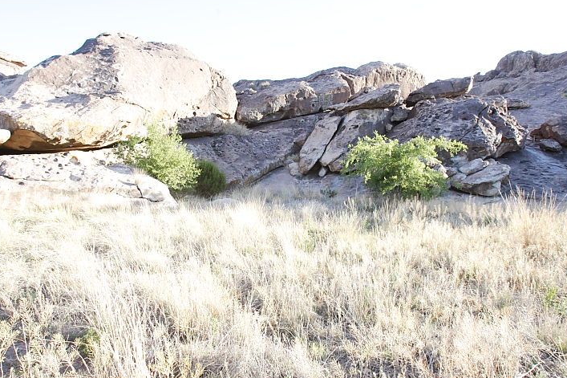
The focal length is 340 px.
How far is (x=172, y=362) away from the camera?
7.23ft

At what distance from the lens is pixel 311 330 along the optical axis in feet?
9.18

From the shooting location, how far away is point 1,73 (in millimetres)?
12216

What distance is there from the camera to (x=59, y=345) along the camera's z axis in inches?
96.1

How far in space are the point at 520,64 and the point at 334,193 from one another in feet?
106

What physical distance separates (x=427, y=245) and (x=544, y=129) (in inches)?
466

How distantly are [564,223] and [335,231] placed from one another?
3.40 meters

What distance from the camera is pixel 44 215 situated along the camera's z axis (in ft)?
20.4

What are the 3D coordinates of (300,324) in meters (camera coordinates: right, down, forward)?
(0.14, 1.12, 2.81)

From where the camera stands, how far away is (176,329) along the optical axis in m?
2.74

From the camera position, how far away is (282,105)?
16.0 m

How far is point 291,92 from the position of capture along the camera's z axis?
53.1ft

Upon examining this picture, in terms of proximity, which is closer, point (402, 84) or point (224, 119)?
point (224, 119)

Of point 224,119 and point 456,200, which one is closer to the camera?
point 456,200

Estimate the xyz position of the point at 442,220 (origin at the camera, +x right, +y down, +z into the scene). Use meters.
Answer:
(2.89, 0.57, 6.33)

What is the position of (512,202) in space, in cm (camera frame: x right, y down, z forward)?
(510, 31, 783)

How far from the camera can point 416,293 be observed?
3.32m

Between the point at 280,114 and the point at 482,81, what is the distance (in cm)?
2798

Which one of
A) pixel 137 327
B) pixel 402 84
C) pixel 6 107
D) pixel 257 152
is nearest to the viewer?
pixel 137 327

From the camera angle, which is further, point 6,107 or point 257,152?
point 257,152

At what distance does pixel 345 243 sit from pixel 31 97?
8973mm

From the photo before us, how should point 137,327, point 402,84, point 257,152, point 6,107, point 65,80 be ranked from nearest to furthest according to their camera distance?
point 137,327 → point 6,107 → point 65,80 → point 257,152 → point 402,84

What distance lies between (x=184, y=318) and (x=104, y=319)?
2.06 feet
